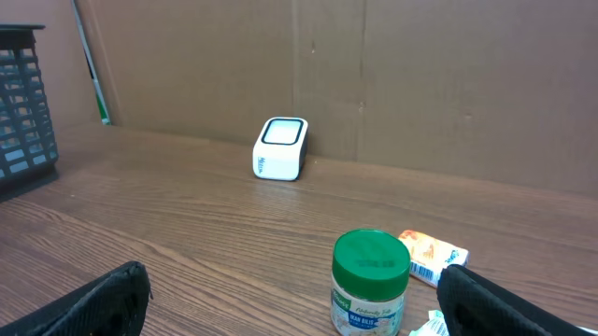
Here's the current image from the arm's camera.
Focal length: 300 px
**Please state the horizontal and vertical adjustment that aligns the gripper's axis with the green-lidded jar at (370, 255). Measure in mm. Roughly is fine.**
It's 62 millimetres right and 105 millimetres down.

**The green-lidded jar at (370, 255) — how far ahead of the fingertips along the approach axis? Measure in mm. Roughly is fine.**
132 millimetres forward.

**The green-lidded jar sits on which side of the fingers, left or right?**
Right, judging by the image.

